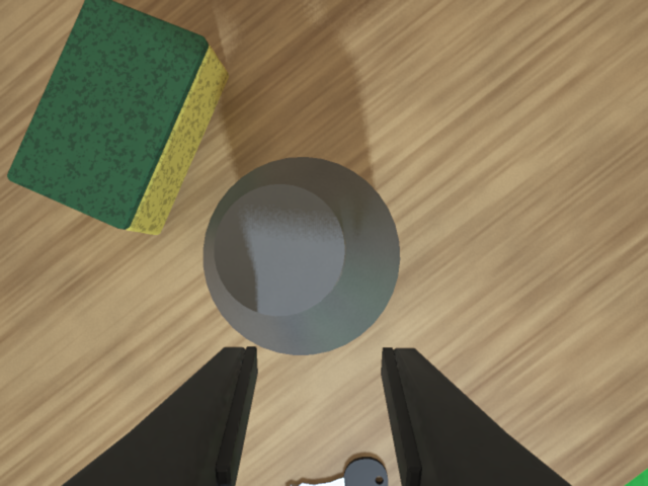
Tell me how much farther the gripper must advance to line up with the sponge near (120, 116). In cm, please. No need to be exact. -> 13 cm along the approach axis.
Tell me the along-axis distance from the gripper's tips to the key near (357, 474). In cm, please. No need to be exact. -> 9 cm or so.
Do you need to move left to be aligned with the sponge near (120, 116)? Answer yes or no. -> yes
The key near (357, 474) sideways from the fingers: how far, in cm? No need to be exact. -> Approximately 2 cm to the right.
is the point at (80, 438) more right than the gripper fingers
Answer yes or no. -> no
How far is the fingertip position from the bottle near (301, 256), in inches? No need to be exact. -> I estimate 1 in.
